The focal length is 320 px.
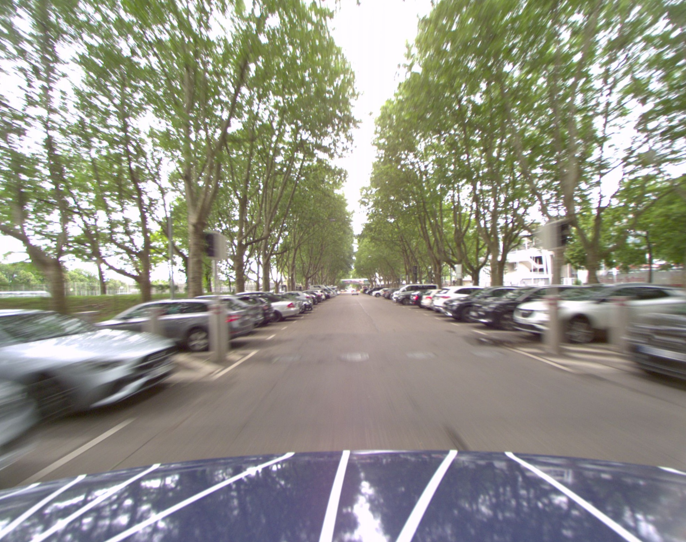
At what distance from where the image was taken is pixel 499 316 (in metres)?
10.7

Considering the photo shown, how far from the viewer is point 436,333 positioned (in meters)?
9.32

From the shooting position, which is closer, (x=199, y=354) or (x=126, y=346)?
(x=126, y=346)

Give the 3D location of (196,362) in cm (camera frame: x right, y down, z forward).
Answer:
(-361, 227, 774)

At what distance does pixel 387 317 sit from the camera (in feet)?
45.7

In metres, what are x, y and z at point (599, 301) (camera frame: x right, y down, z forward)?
(6.62, 0.78, 8.02)

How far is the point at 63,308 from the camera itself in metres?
16.4

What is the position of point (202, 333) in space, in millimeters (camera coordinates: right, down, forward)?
(-3730, 1678, 8439)

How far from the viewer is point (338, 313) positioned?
2031 centimetres

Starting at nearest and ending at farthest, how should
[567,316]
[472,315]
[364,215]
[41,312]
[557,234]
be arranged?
[557,234] < [567,316] < [472,315] < [41,312] < [364,215]

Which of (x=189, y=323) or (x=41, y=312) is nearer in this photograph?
(x=189, y=323)

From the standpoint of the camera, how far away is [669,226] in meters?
42.7

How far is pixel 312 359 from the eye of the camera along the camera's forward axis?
7496 mm

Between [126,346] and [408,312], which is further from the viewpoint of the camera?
[408,312]

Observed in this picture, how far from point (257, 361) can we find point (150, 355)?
2950 millimetres

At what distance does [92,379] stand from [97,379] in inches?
3.9

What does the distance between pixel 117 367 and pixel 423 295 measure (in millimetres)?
19953

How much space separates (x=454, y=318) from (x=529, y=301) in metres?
4.50

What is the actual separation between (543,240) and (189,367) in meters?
8.67

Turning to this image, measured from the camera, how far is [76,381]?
388 cm

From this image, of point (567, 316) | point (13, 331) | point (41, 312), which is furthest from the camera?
point (41, 312)

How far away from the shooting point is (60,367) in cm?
392

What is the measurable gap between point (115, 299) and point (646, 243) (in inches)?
2653
